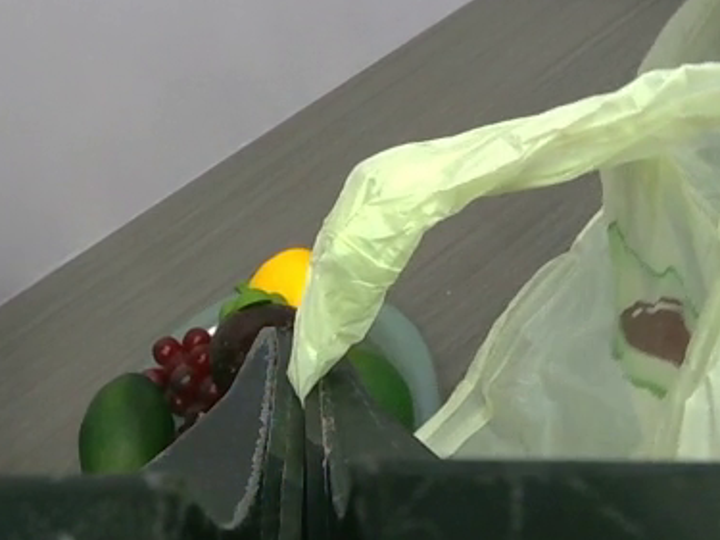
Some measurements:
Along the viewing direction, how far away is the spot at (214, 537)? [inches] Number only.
1.6
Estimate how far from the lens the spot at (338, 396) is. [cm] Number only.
10.9
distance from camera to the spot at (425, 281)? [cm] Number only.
55.8
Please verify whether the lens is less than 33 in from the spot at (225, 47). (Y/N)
Y.
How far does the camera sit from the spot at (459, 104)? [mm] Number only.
680
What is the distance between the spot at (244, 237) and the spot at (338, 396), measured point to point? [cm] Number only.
52.4
